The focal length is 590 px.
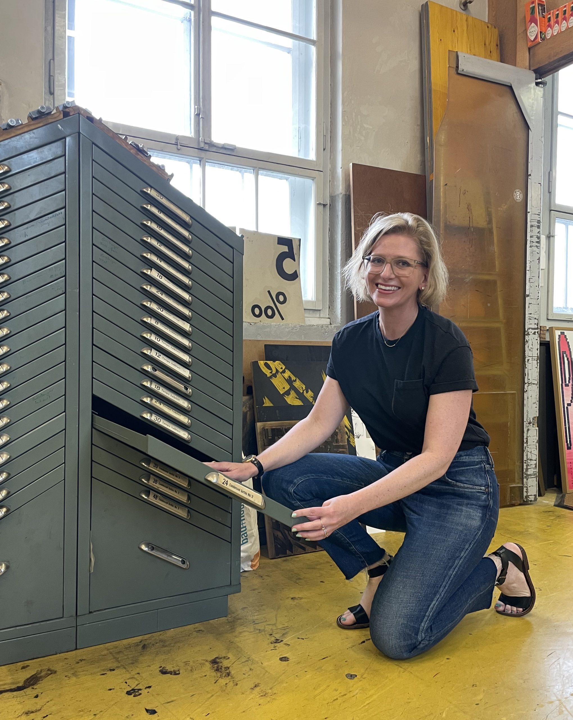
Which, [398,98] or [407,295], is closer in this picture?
[407,295]

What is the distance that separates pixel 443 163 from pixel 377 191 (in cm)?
39

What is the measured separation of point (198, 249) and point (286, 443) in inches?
23.2

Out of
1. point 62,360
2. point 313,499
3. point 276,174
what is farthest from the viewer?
point 276,174

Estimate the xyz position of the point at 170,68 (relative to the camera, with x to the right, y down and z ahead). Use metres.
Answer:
(-0.50, -1.25, 2.52)

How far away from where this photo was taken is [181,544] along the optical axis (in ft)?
4.97

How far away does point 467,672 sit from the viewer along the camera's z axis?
4.40ft

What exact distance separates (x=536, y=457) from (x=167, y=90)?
2569mm

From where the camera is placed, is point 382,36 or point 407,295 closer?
point 407,295

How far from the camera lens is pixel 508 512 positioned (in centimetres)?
291

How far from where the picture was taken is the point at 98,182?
1.36 m

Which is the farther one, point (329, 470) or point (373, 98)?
point (373, 98)

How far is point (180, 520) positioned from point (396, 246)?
3.00 ft

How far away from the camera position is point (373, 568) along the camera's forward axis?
161 centimetres

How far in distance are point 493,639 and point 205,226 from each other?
4.29 ft

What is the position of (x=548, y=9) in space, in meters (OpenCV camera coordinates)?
(1.39, -1.86, 3.10)

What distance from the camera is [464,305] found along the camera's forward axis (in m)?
2.96

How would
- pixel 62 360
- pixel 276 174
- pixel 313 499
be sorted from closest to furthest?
pixel 62 360, pixel 313 499, pixel 276 174

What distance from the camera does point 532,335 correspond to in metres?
3.16

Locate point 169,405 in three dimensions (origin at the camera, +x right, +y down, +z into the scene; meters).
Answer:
(-0.29, 0.12, 1.47)

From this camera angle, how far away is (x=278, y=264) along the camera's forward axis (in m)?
2.63

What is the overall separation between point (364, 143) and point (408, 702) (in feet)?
8.01

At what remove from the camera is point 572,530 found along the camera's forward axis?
2.56 m
